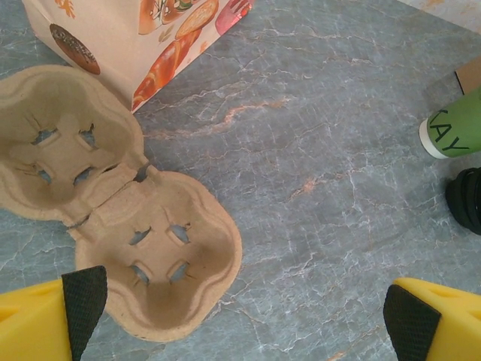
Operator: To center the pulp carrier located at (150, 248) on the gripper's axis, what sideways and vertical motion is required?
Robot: left by 7.5 centimetres, down by 8.6 centimetres
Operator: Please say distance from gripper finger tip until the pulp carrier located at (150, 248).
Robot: 17.1 centimetres
